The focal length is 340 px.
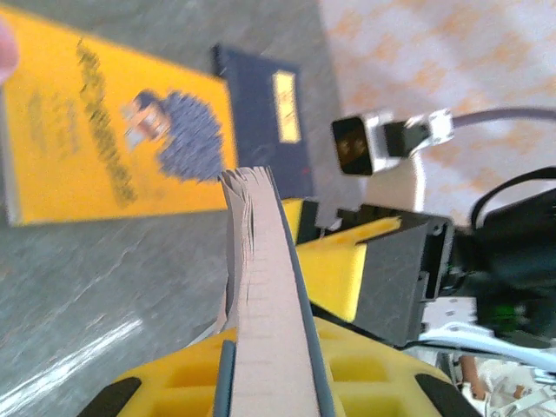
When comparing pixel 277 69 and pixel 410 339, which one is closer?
pixel 410 339

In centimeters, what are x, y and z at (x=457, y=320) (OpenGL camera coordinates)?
(21.5, -13.0, -39.7)

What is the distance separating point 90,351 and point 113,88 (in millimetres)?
206

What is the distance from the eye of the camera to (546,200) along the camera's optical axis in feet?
0.657

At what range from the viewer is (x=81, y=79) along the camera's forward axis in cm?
25.4

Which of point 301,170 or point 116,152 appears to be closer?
point 116,152

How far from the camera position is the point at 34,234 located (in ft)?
0.761

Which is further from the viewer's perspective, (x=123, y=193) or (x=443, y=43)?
(x=443, y=43)

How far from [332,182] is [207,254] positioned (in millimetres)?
321

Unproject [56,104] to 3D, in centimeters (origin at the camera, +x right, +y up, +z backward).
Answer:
(-15.3, 7.4, -23.8)

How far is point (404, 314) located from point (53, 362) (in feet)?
0.760

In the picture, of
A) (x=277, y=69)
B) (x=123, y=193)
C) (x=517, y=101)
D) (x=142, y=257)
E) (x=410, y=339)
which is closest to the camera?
(x=410, y=339)

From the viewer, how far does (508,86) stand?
1.839ft

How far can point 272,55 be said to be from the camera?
496 mm

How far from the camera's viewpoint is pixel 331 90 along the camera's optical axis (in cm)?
64.8

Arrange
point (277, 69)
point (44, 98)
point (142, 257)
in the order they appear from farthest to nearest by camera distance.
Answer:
point (277, 69)
point (142, 257)
point (44, 98)

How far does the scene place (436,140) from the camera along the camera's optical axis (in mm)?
213

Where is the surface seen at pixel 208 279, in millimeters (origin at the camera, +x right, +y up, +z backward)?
(-67, -72, -353)

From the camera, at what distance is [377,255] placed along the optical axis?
148 mm

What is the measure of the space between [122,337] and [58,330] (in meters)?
0.049

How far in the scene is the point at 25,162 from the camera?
21.8cm

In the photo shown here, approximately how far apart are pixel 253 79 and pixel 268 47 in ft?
0.334

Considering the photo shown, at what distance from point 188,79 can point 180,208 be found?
13.3 cm
